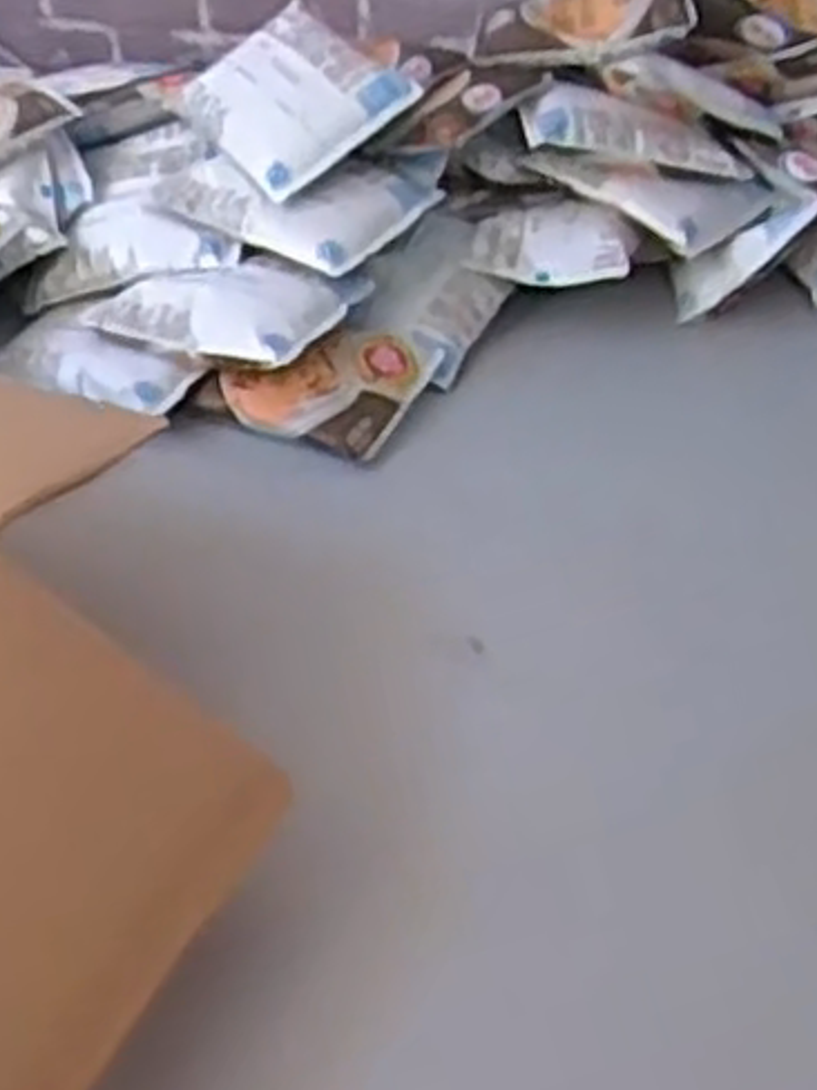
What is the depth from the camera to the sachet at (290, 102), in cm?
77.9
